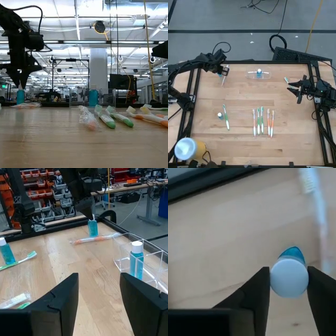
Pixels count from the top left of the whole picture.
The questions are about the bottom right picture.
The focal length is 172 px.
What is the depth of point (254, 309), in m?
0.060
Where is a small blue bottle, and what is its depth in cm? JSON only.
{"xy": [289, 275], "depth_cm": 9.7}
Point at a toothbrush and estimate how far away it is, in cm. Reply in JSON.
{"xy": [317, 214], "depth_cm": 17.9}
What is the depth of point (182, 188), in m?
0.183
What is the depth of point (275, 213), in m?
0.183
